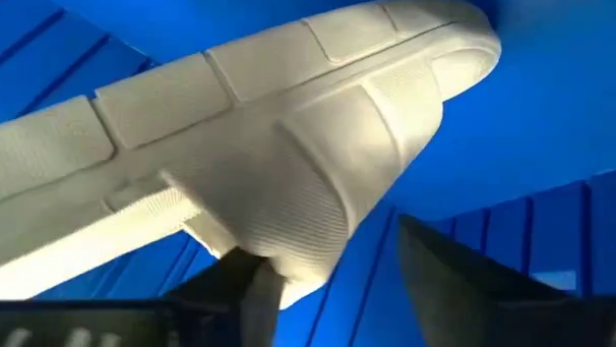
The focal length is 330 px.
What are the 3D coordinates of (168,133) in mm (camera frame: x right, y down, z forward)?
(-35, -10, 82)

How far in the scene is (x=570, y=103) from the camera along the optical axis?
0.145 metres

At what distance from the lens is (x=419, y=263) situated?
0.086 m

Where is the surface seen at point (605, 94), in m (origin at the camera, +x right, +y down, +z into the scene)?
(0.127, -0.034, 0.136)

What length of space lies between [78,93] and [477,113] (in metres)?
0.241

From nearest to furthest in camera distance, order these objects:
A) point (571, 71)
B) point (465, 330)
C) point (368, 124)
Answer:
point (465, 330)
point (368, 124)
point (571, 71)

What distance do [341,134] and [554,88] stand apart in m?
0.115

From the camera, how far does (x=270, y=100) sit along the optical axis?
9.0 cm

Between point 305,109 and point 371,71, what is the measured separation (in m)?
0.026

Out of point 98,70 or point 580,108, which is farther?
point 98,70

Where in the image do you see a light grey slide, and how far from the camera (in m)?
[279, 163], 0.086 m

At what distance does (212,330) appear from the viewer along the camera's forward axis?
46 mm

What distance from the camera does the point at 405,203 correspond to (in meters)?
0.264

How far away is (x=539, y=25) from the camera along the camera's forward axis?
12.6cm

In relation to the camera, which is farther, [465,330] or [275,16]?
[275,16]

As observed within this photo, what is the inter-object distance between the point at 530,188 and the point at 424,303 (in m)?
0.158

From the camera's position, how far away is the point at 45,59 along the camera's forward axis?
0.208 meters

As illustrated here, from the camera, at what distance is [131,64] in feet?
0.758
